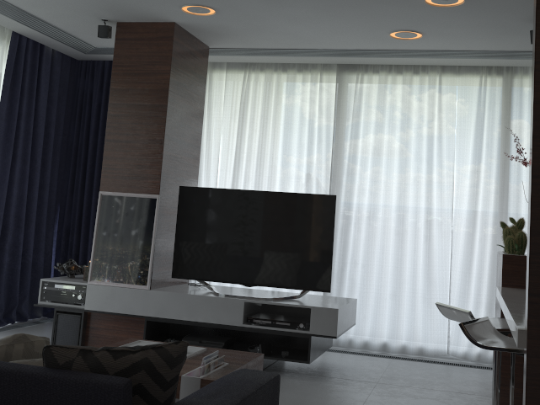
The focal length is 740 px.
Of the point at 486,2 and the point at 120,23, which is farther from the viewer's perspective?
the point at 120,23

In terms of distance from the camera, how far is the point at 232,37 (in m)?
6.05

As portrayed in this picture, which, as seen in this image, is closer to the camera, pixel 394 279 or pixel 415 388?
pixel 415 388

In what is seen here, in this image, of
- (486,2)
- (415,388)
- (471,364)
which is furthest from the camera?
(471,364)

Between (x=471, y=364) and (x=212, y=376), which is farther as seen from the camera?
(x=471, y=364)

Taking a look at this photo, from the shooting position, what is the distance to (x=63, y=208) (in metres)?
7.45

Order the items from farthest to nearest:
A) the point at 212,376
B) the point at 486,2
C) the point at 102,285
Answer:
the point at 102,285
the point at 486,2
the point at 212,376

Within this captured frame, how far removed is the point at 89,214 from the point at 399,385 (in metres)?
3.58

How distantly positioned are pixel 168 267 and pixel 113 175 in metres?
0.84

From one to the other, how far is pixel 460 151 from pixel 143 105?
9.15 ft

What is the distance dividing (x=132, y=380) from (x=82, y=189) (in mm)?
5431

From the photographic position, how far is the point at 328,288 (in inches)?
214

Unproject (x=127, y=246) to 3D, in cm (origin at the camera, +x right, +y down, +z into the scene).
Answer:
(-107, 32, 568)

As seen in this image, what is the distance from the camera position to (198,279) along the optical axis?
18.7 ft

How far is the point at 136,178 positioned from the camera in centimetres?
571

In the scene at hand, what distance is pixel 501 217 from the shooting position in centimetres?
638

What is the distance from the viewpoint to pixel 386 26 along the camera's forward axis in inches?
212

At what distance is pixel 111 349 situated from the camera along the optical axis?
2219 mm

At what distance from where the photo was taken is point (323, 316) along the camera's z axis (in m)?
5.23

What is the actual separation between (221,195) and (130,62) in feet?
4.17

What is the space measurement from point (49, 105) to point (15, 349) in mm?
5067

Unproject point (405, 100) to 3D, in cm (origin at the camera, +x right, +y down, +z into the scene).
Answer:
(122, -92, 663)

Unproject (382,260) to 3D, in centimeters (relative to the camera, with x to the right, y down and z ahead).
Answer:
(99, 51, 665)
